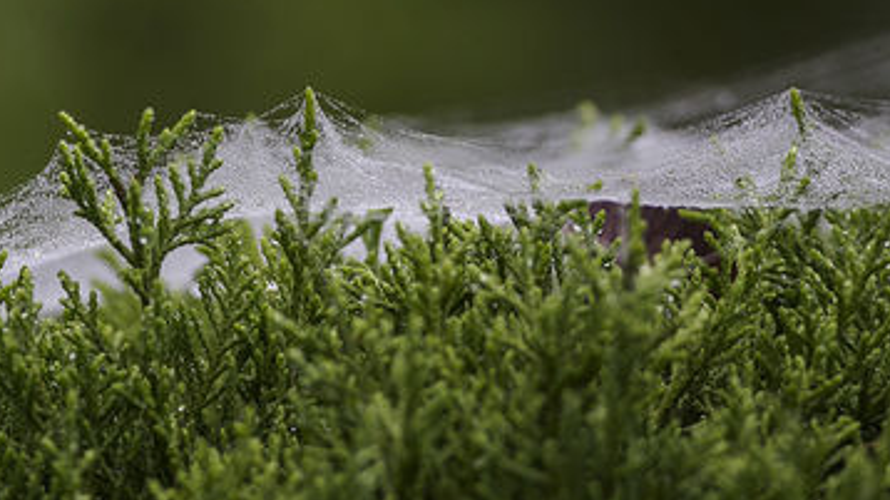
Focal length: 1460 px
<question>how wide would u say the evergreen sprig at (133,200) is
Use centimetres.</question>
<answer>Approx. 3.3 centimetres</answer>
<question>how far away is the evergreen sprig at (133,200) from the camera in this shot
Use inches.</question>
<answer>Approx. 11.6 inches</answer>
